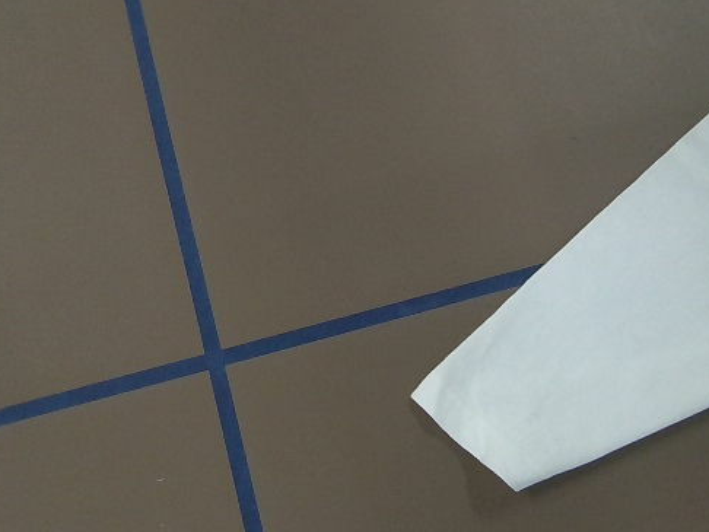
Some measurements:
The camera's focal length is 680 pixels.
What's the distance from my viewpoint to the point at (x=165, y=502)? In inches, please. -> Looking through the camera, the point at (x=165, y=502) is about 15 inches away.
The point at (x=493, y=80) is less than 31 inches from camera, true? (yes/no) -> yes
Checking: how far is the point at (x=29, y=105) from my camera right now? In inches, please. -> Along the camera's viewing axis, the point at (x=29, y=105) is 18 inches out.
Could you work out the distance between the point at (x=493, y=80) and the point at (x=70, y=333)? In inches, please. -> Between the point at (x=493, y=80) and the point at (x=70, y=333), the distance is 12 inches.
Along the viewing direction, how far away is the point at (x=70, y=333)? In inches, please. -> The estimated depth of the point at (x=70, y=333) from the camera is 16 inches.
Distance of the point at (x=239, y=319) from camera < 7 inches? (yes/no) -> no
